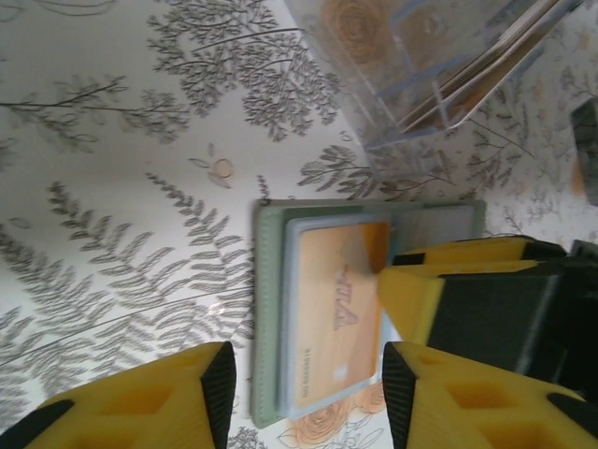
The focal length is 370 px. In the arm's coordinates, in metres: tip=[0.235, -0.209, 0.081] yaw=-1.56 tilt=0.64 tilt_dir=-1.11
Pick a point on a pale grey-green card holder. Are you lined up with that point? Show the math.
Pale grey-green card holder: at (267, 308)
Where the gripper would land if lowered vertically: (215, 283)
Error right in the image ≈ 0.019 m
Error up in the image ≈ -0.013 m
Image right, in the arm's axes = (cos(yaw), sin(yaw)) = (cos(-1.56), sin(-1.56)) = (0.011, -1.000)
Image up, in the arm's axes = (-sin(yaw), cos(yaw)) = (1.000, 0.011)
Move = error right × image right + error up × image up = 0.019 × (0.011, -1.000) + (-0.013) × (1.000, 0.011) = (-0.013, -0.019) m
Goal = tip + move = (0.235, -0.209) + (-0.013, -0.019) = (0.222, -0.228) m
Distance to move = √((-0.013)² + (-0.019)²) = 0.023 m
Lined up (within 0.02 m)? 0.023 ≥ 0.02, so no
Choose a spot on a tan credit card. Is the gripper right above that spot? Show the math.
Tan credit card: at (332, 308)
Where the gripper would land if lowered vertically: (215, 283)
Error right in the image ≈ 0.053 m
Error up in the image ≈ -0.021 m
Image right, in the arm's axes = (cos(yaw), sin(yaw)) = (cos(-1.56), sin(-1.56)) = (0.011, -1.000)
Image up, in the arm's axes = (-sin(yaw), cos(yaw)) = (1.000, 0.011)
Move = error right × image right + error up × image up = 0.053 × (0.011, -1.000) + (-0.021) × (1.000, 0.011) = (-0.020, -0.053) m
Goal = tip + move = (0.235, -0.209) + (-0.020, -0.053) = (0.215, -0.262) m
Distance to move = √((-0.020)² + (-0.053)²) = 0.057 m
Lined up (within 0.02 m)? 0.057 ≥ 0.02, so no
